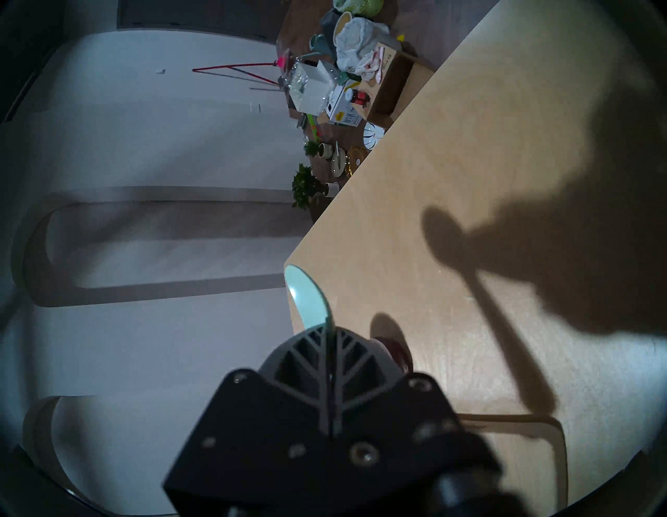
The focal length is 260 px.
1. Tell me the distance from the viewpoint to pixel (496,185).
~15.5 centimetres
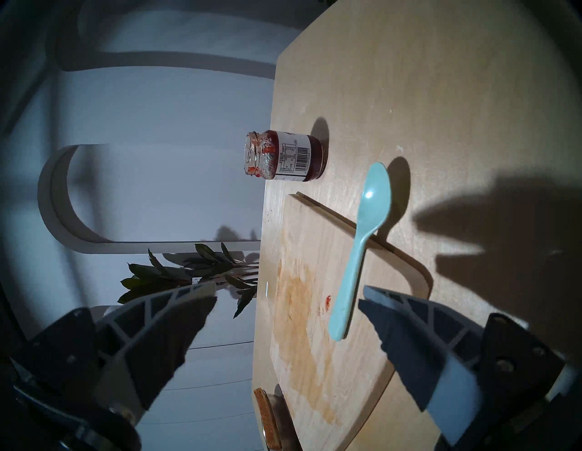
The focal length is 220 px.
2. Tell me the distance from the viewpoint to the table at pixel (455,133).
~11.5 centimetres
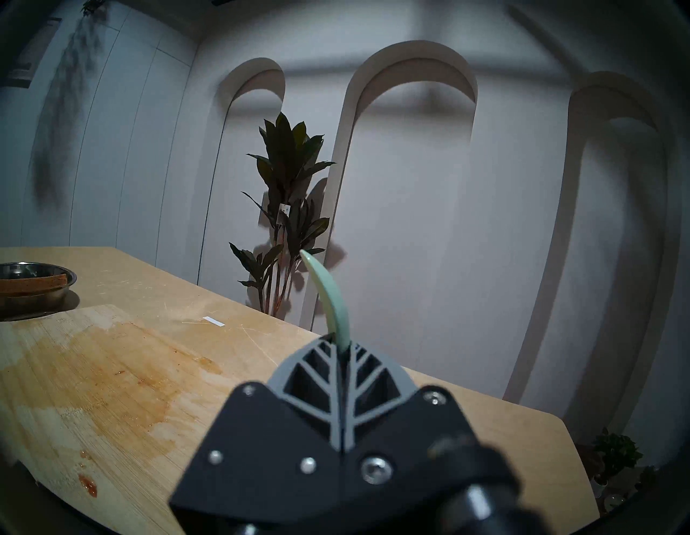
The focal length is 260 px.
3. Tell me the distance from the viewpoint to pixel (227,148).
~223.4 centimetres
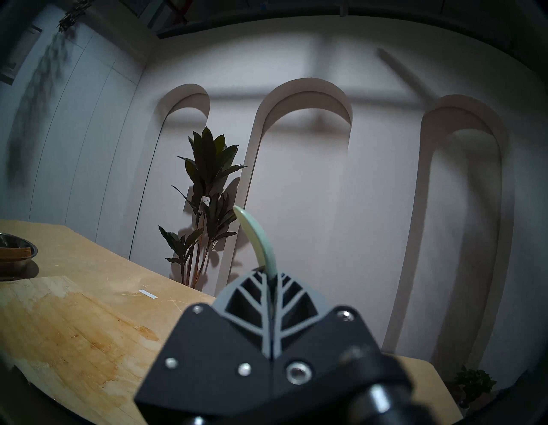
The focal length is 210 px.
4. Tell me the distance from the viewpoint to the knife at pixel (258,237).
~10.9 centimetres
